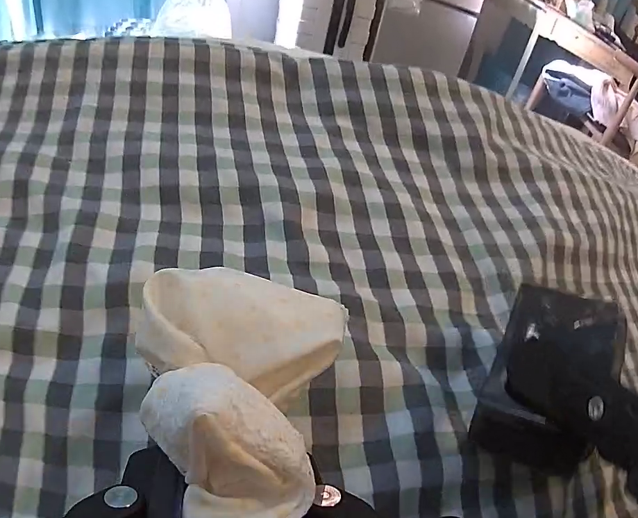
> What is the distance between point (80, 439) and point (131, 314), measured point to point in centimetres?
5.0
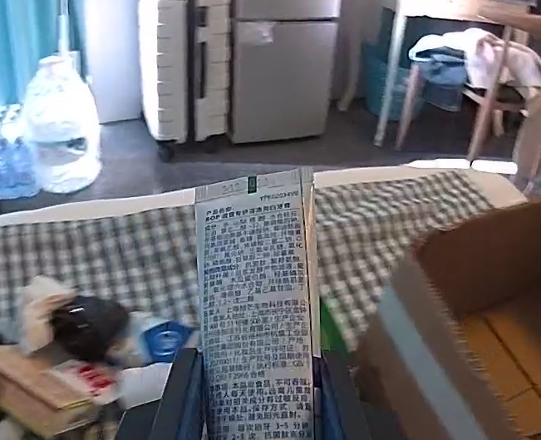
> What is the distance between point (467, 239) and point (298, 78), measured point to point in centimetres?
159.9
